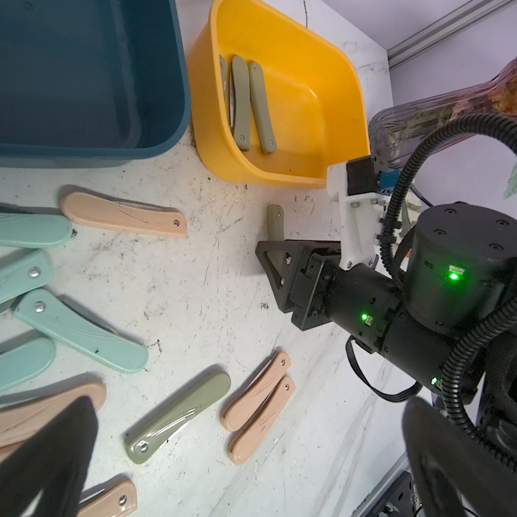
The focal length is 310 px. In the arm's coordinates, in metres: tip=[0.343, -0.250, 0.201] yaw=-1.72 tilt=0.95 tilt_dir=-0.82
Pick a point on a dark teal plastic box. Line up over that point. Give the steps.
Dark teal plastic box: pixel (32, 68)
Going straight down, the gripper lands at: (99, 357)
Error right in the image ≈ -0.065 m
Error up in the image ≈ 0.188 m
Image right, in the arm's axes = (cos(yaw), sin(yaw)) = (cos(-1.72), sin(-1.72)) = (-0.149, -0.989)
Image up, in the arm's axes = (-sin(yaw), cos(yaw)) = (0.989, -0.149)
Move = error right × image right + error up × image up = -0.065 × (-0.149, -0.989) + 0.188 × (0.989, -0.149) = (0.196, 0.036) m
Target = tip + move = (0.343, -0.250) + (0.196, 0.036) = (0.539, -0.214) m
Length of the move = √(0.196² + 0.036²) = 0.199 m
Lined up before the move (within 0.02 m)? 0.199 ≥ 0.02, so no
